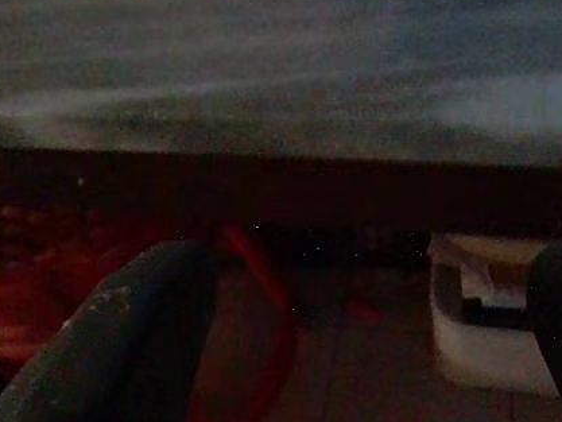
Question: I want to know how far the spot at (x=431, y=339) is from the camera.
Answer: 857 mm

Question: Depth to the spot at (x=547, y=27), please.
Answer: 206 mm

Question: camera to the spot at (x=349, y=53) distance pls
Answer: 218 mm

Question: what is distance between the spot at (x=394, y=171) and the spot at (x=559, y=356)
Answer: 114 mm

